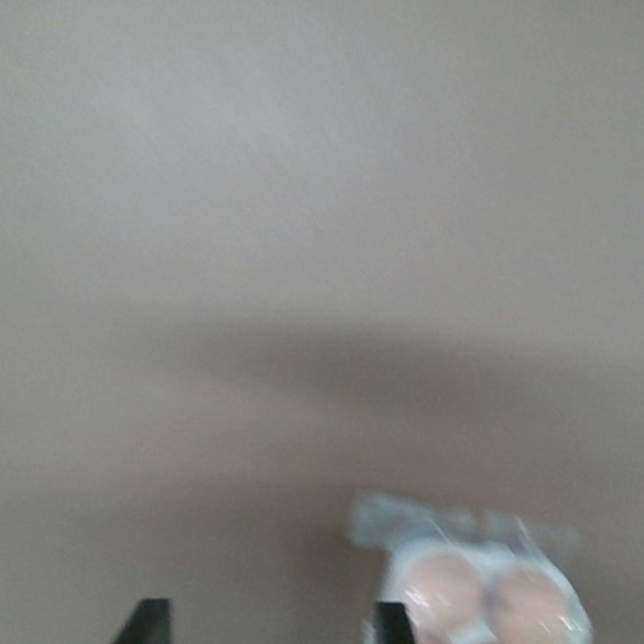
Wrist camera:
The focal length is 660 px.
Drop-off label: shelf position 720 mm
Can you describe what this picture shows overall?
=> A blurry, mostly plain grey-brown surface with soft shadows fills the view. At the bottom right there is a clear-wrapped package holding round, light brown items in something white, and two dark gripper tips poke in from the bottom edge.
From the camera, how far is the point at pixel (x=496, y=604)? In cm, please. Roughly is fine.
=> 34 cm
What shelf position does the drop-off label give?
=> The label gives a shelf position of 720 mm.
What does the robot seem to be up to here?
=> Possibly reaching for or handling a wrapped package.
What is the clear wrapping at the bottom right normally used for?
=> Clear wrapping like that is normally used to hold items together and keep them clean or fresh.
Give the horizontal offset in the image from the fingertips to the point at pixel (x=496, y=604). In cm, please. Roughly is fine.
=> Right 11 cm
